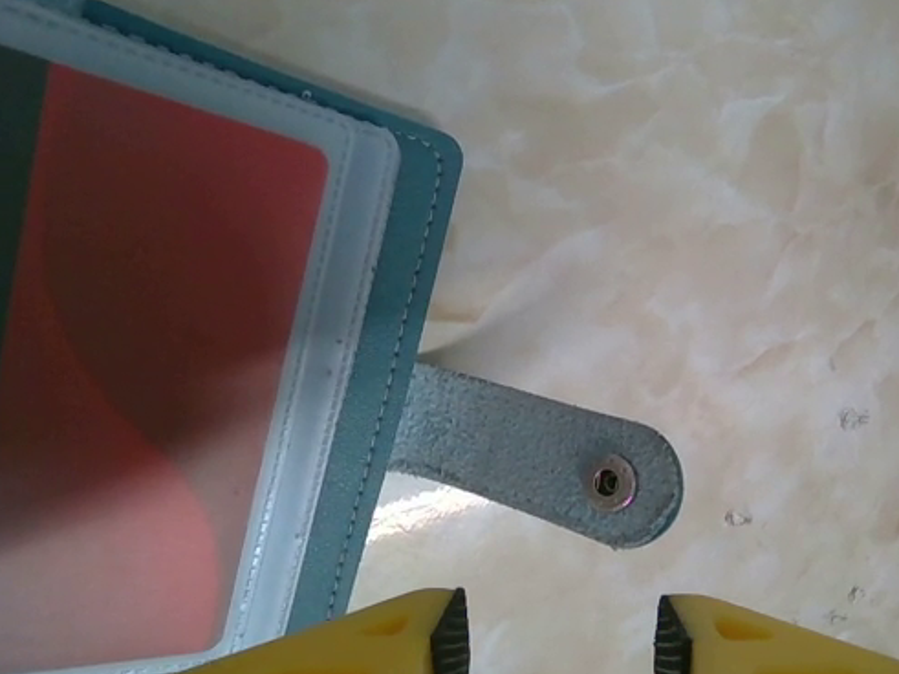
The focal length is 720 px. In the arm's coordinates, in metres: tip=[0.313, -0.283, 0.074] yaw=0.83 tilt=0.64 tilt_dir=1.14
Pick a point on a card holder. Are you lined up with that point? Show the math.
Card holder: pixel (409, 266)
Where the gripper would land if it went straight down: (398, 482)
Offset right in the picture ≈ 0.003 m
Offset up in the picture ≈ 0.041 m
Picture right, in the arm's axes = (cos(yaw), sin(yaw)) = (cos(0.83), sin(0.83)) = (0.675, 0.738)
Picture up, in the arm's axes = (-sin(yaw), cos(yaw)) = (-0.738, 0.675)
Move = offset right × picture right + offset up × picture up = 0.003 × (0.675, 0.738) + 0.041 × (-0.738, 0.675) = (-0.028, 0.030) m
Target = tip + move = (0.313, -0.283) + (-0.028, 0.030) = (0.285, -0.253) m
Distance to move = √((-0.028)² + 0.030²) = 0.041 m
Lined up (within 0.02 m)? 0.041 ≥ 0.02, so no
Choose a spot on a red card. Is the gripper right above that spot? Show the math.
Red card: pixel (167, 339)
Where the gripper would land if it went straight down: (398, 482)
Offset right in the picture ≈ -0.036 m
Offset up in the picture ≈ 0.033 m
Picture right, in the arm's axes = (cos(yaw), sin(yaw)) = (cos(0.83), sin(0.83)) = (0.675, 0.738)
Picture up, in the arm's axes = (-sin(yaw), cos(yaw)) = (-0.738, 0.675)
Move = offset right × picture right + offset up × picture up = -0.036 × (0.675, 0.738) + 0.033 × (-0.738, 0.675) = (-0.049, -0.004) m
Target = tip + move = (0.313, -0.283) + (-0.049, -0.004) = (0.264, -0.287) m
Distance to move = √((-0.049)² + (-0.004)²) = 0.049 m
Lined up (within 0.02 m)? 0.049 ≥ 0.02, so no
